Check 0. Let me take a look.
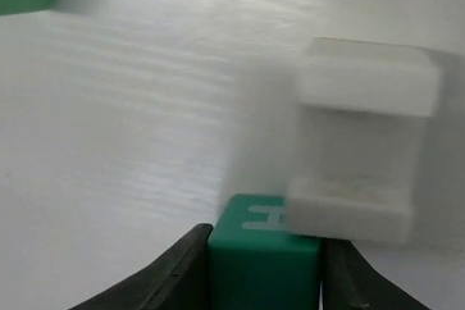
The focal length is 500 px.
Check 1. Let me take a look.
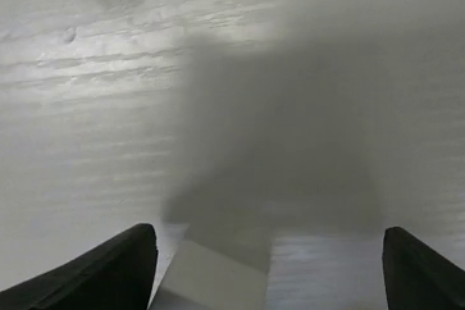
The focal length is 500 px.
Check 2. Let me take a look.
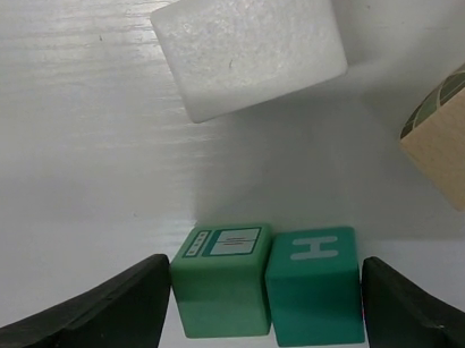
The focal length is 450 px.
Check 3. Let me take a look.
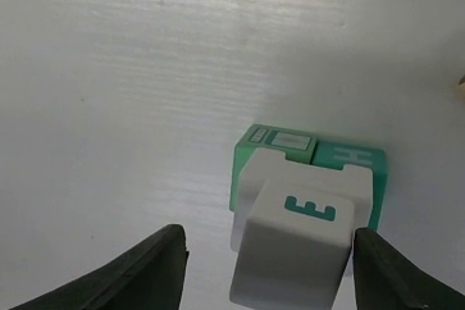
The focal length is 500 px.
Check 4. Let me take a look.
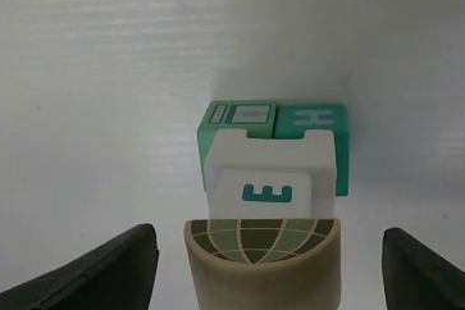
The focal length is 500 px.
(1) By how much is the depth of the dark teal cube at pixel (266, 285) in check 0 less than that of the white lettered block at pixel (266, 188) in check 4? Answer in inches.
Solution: 1.1
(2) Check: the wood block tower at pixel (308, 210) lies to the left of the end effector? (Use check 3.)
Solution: No.
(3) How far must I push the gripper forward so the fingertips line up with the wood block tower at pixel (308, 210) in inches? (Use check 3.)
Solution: 0.2
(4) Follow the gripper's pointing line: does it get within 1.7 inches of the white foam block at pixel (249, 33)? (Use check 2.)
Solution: No.
